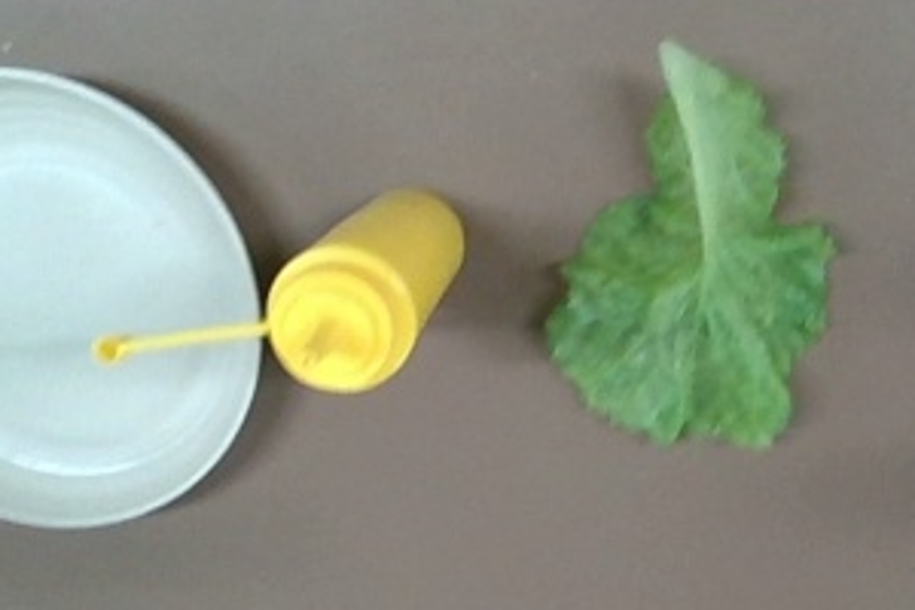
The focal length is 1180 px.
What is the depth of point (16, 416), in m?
0.534
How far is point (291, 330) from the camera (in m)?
0.366
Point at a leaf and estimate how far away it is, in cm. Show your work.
Position in the image: (696, 297)
Edges: (639, 430), (770, 128)
Span in the image = √((770 − 639)² + (430 − 128)²) = 329 px
True span ≈ 14.0 cm
Depth = focal length × true span ÷ span in the image = 1180 × 14.0 ÷ 329 = 50.2 cm
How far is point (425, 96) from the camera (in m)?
0.487
